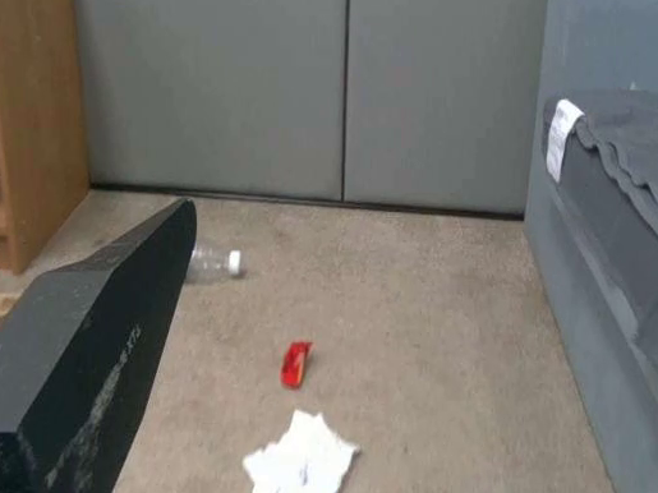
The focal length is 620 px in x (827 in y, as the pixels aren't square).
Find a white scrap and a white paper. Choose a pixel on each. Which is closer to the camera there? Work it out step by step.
White scrap: at (297, 471), depth ≈ 78.0 cm
White paper: at (565, 114), depth ≈ 94.4 cm
Compare the depths: 78.0 < 94.4
Closer: white scrap
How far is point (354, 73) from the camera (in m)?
1.293
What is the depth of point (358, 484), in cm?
78.0
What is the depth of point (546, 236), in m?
1.175
